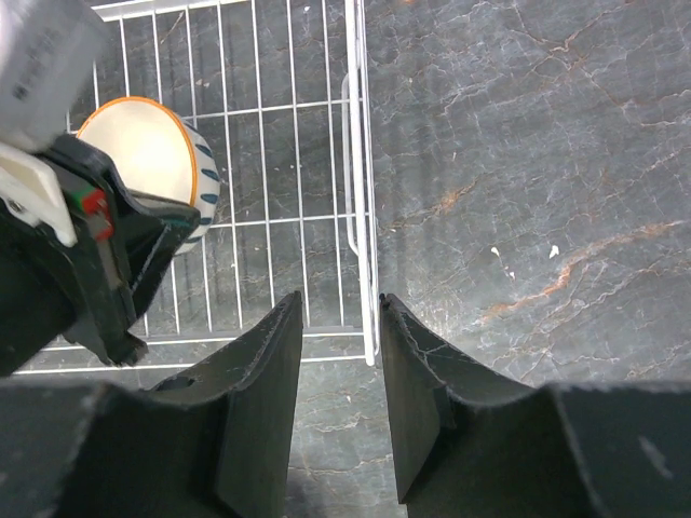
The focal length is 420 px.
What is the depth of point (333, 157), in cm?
35.8
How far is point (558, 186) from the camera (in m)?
0.342
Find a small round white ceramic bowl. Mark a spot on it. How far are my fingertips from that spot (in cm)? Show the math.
Where the fingertips would meet: at (340, 308), depth: about 14.9 cm
Small round white ceramic bowl: at (162, 157), depth: about 26.1 cm
Ahead = object depth - fingertip depth = 26.1 - 14.9 = 11.2 cm
Right of the fingertips: about -11.2 cm
Down from the fingertips: about -8.1 cm
Total distance = sqrt(ahead^2 + right^2 + down^2) = sqrt(11.2^2 + (-11.2)^2 + (-8.1)^2) = 17.8 cm
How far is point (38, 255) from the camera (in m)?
0.144
